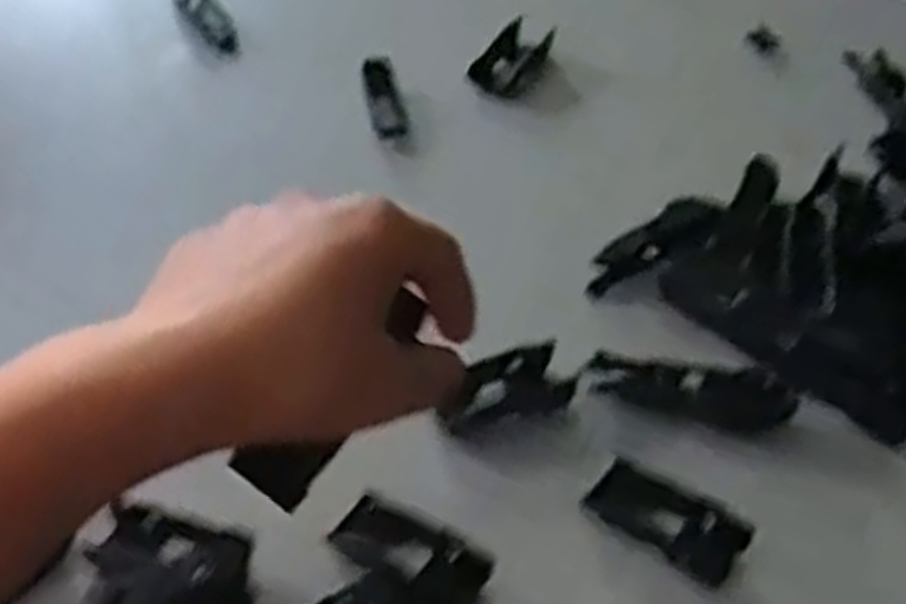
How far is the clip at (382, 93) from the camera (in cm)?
56.7
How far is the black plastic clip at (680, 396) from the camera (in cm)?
44.0
